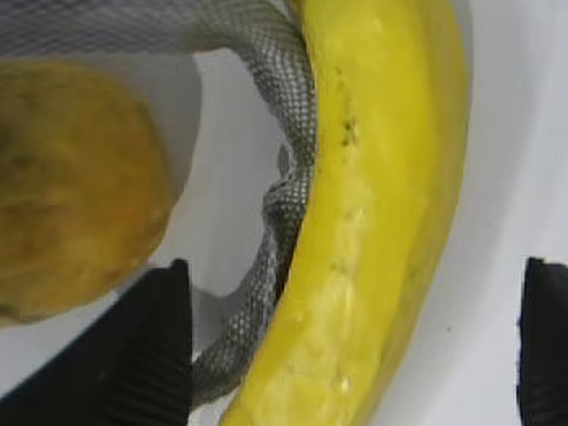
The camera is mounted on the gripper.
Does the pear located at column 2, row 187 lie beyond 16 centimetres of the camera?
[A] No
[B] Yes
[B]
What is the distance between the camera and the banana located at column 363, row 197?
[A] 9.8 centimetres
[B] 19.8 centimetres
[B]
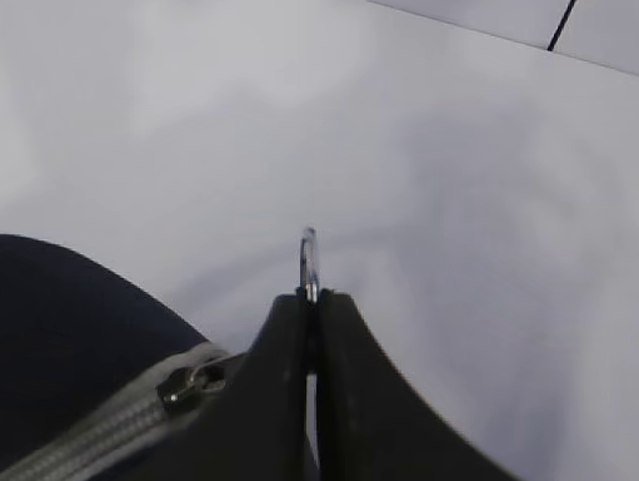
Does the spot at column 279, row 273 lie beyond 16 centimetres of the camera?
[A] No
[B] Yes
[B]
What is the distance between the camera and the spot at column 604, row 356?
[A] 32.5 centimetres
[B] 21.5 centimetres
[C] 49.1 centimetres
[A]
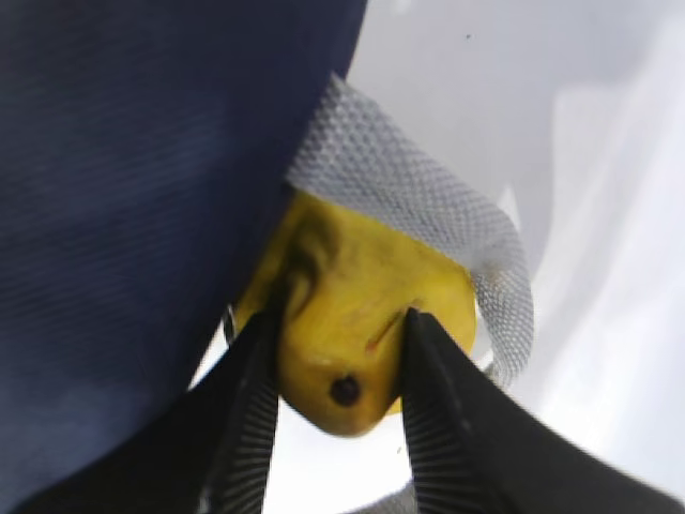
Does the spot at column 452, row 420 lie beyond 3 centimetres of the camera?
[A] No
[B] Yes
[B]
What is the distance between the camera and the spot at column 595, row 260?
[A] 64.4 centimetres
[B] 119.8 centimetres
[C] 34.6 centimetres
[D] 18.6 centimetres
[D]
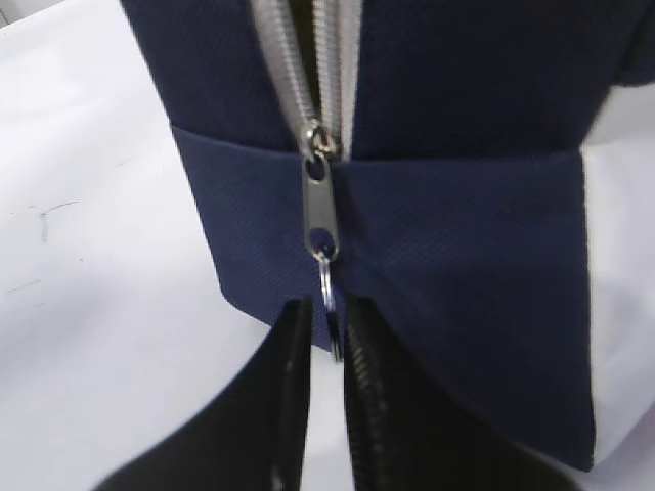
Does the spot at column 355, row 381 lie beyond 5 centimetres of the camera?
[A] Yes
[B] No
[A]
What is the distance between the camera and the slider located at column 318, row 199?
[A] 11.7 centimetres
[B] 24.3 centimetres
[A]
